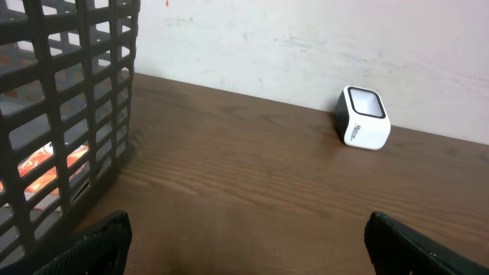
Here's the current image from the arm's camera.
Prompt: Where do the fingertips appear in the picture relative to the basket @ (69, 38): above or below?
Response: below

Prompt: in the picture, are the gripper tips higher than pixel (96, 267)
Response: yep

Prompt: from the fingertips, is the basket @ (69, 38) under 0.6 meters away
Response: yep

